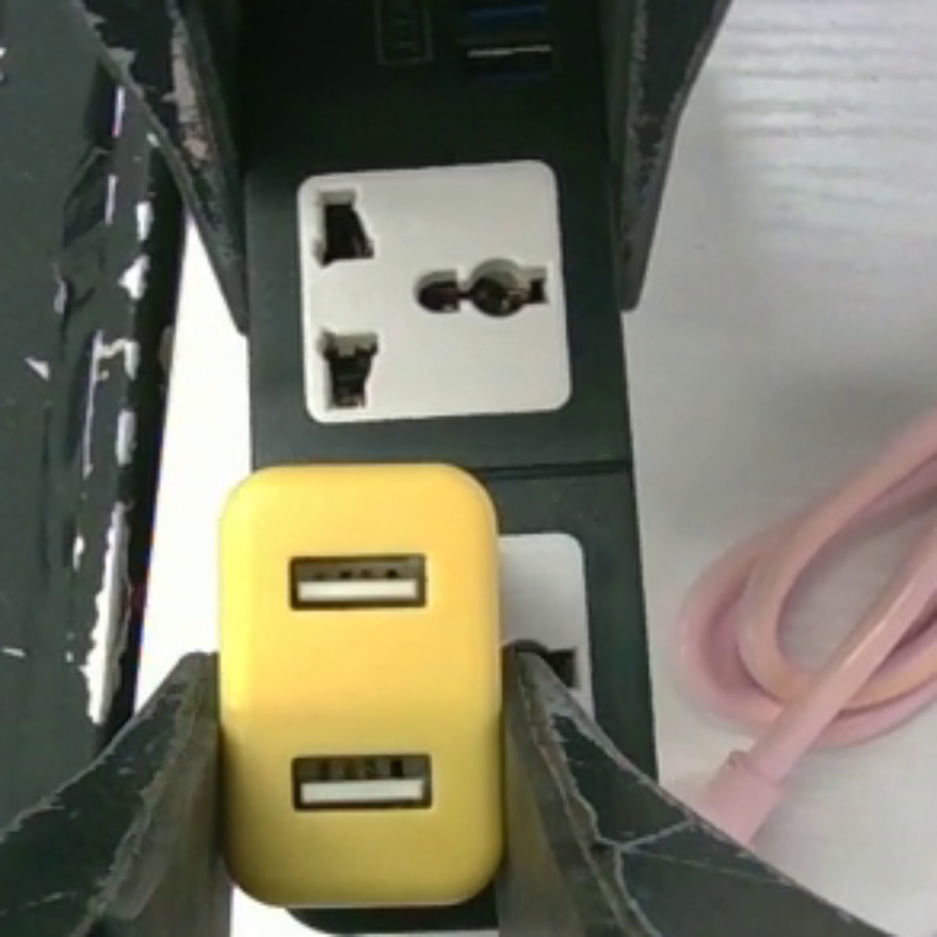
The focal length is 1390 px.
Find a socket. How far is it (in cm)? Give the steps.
Pixel: (430, 244)
Edges: (301, 301), (563, 283)
Apparent size = √((563 - 301)² + (301 - 283)²) = 263 px
Actual size ≈ 3.4 cm
Depth = focal length × actual size / apparent size = 1390 × 3.4 / 263 = 18.0 cm
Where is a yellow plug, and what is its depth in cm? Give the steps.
Pixel: (353, 542)
Edges: (361, 468), (361, 906)
Apparent size = 906 - 468 = 438 px
Actual size ≈ 4.0 cm
Depth = focal length × actual size / apparent size = 1390 × 4.0 / 438 = 12.7 cm
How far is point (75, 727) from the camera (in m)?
0.298
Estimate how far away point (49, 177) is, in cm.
29.9
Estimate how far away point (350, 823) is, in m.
0.124
